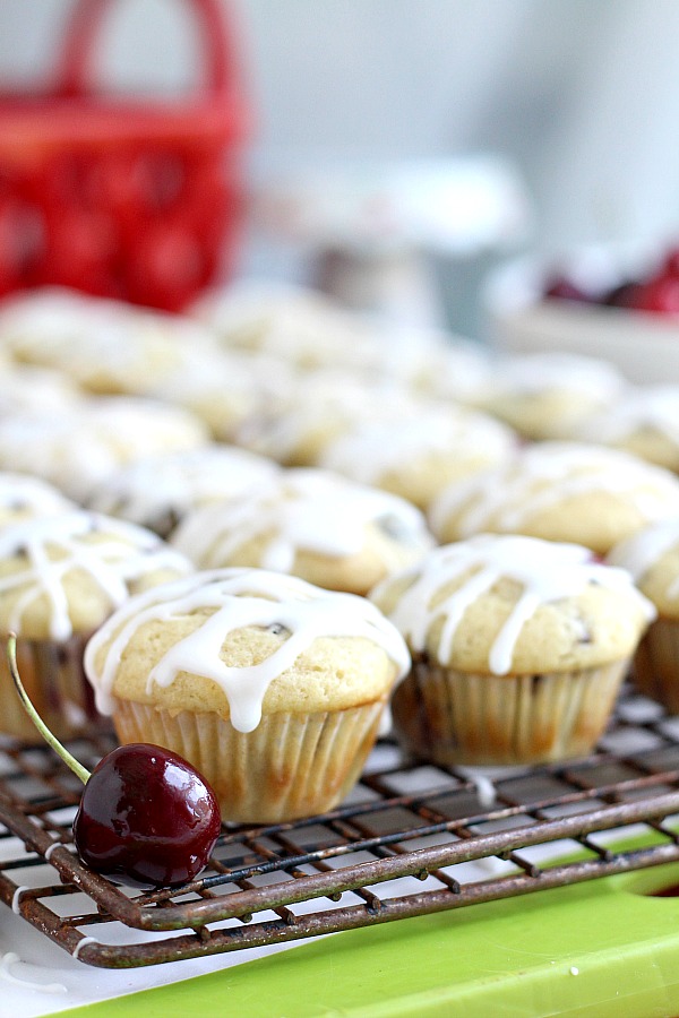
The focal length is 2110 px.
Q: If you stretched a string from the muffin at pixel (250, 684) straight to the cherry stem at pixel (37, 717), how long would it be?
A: 5.0 centimetres.
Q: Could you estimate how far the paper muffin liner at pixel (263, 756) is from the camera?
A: 43.6 centimetres.
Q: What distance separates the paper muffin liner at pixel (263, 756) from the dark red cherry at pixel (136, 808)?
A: 5.4 centimetres.
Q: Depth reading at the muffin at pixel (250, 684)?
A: 42.2 centimetres.
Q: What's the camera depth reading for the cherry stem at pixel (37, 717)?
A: 38.8 centimetres.
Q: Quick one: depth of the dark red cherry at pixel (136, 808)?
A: 38.6 centimetres.
